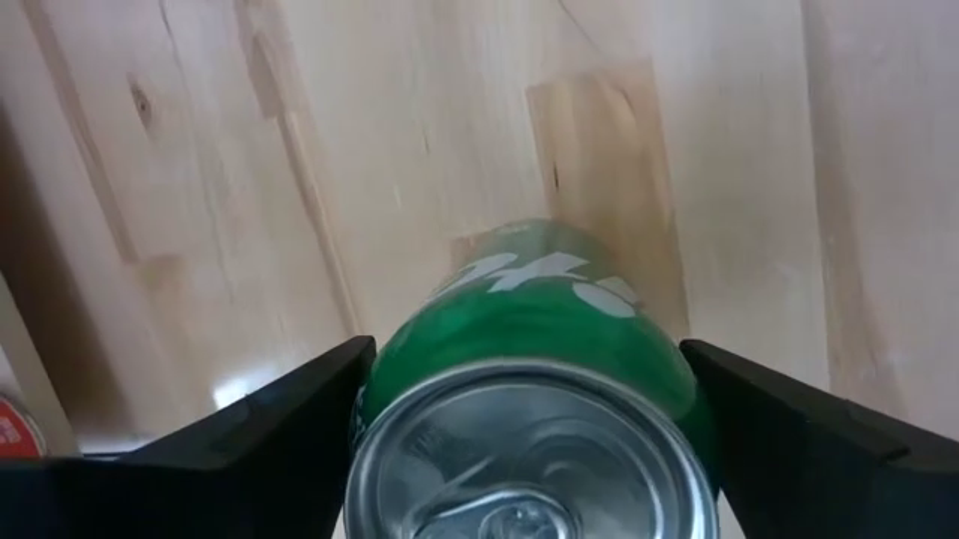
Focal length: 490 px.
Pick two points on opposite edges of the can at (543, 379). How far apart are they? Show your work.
Real size ≈ 5.5 cm
Endpoints: (369, 379), (694, 379)
Size in pixels = 694 - 369 = 325 px
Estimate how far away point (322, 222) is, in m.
0.21
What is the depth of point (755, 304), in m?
0.17
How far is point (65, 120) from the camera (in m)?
0.23
